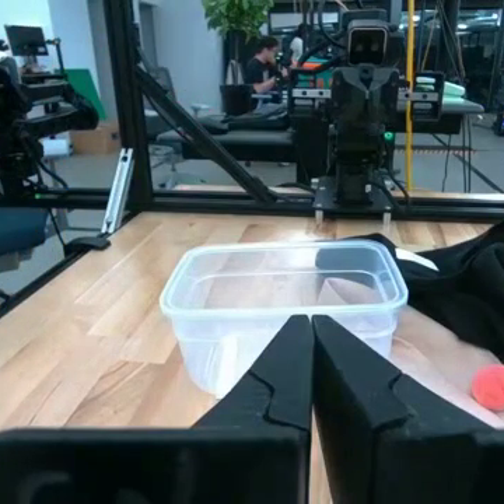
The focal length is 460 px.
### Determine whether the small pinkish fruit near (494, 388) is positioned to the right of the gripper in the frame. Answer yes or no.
yes

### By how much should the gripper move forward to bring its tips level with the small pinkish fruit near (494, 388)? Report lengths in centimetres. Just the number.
18.2

